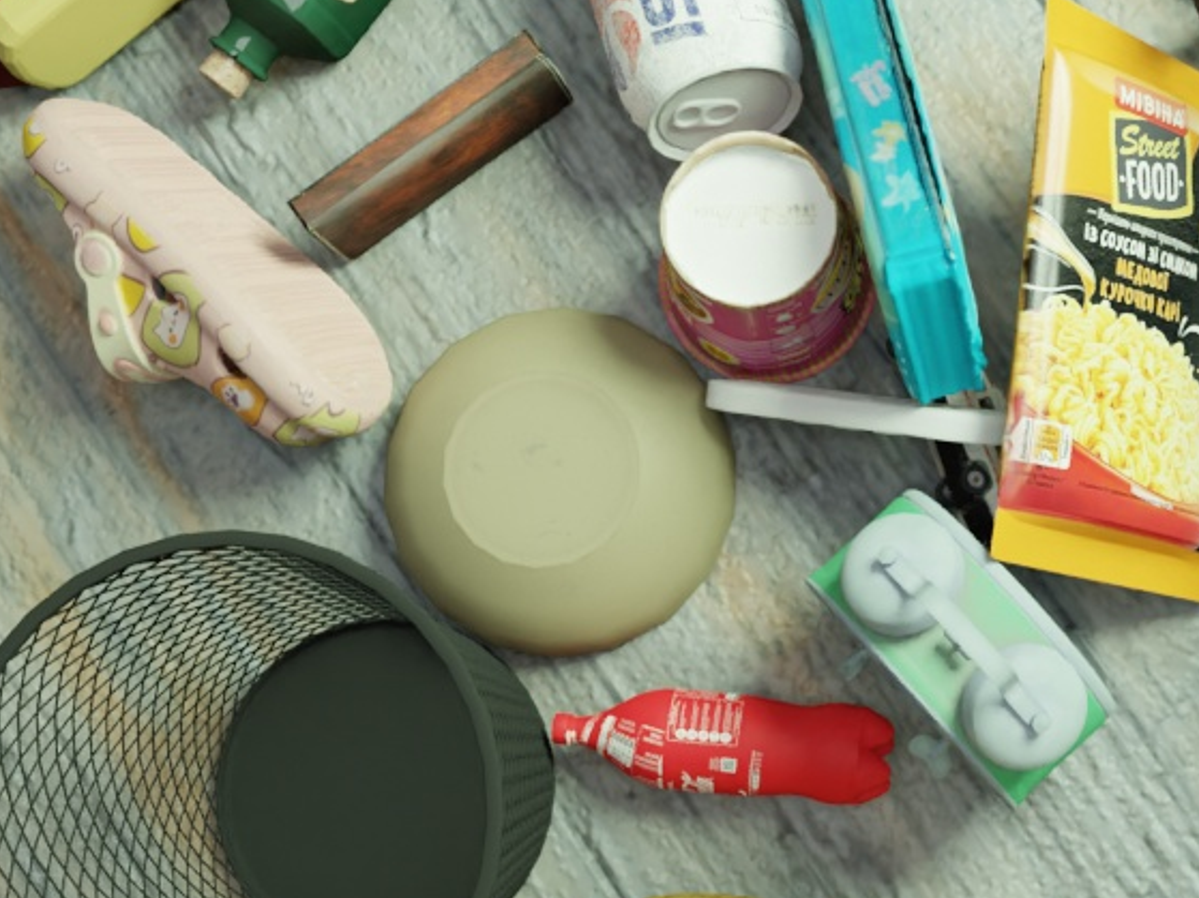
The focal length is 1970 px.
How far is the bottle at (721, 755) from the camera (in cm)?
81.6
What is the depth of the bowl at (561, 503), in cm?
83.0
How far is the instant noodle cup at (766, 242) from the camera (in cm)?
81.2
